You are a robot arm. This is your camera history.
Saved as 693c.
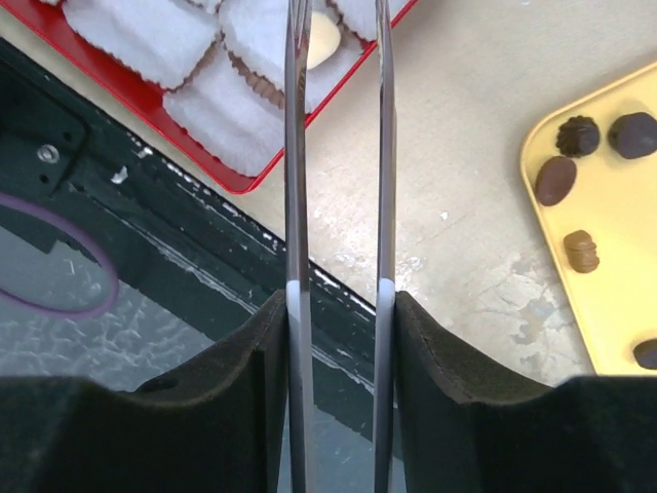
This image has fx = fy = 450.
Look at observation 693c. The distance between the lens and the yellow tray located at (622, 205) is 34 centimetres.
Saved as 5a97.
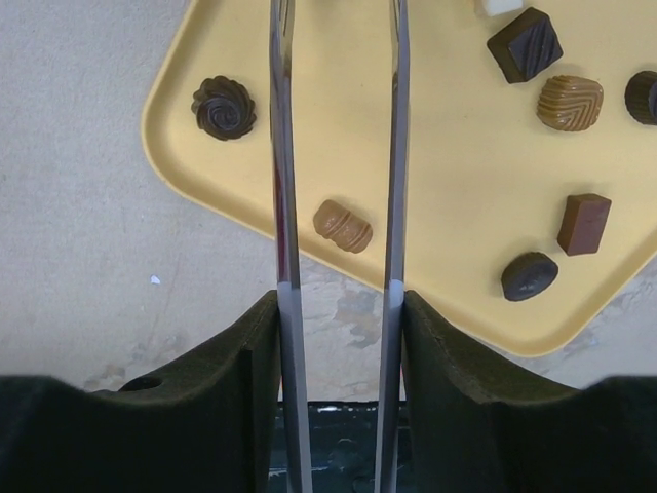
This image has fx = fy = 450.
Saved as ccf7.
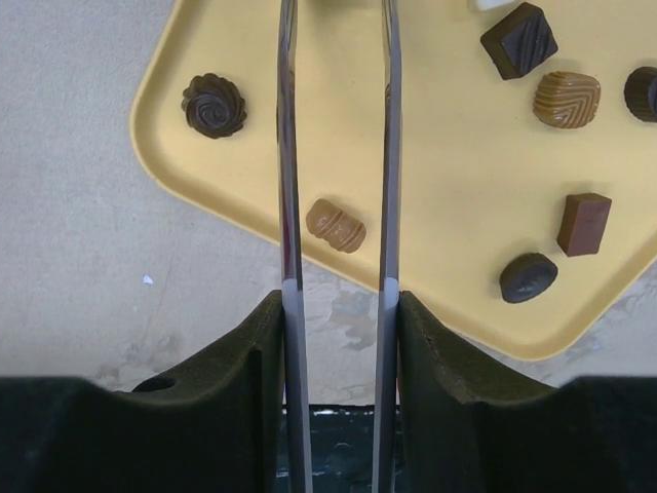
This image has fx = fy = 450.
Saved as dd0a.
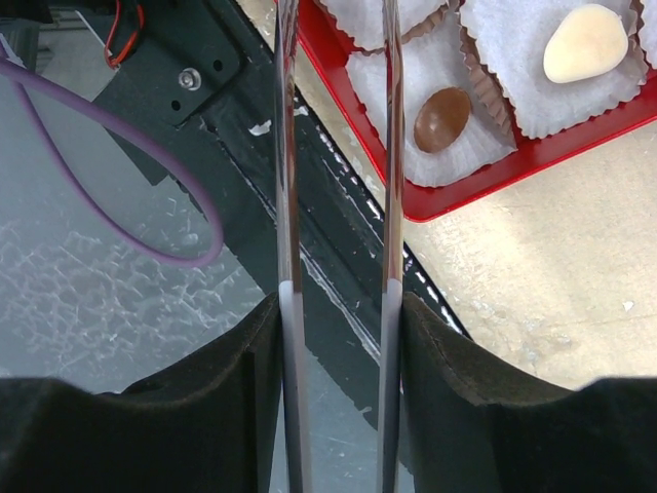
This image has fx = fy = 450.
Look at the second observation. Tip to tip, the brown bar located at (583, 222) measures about 4 centimetres.
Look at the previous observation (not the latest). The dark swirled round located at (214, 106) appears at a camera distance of 20 centimetres.
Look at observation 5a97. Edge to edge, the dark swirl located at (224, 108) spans 3 centimetres.
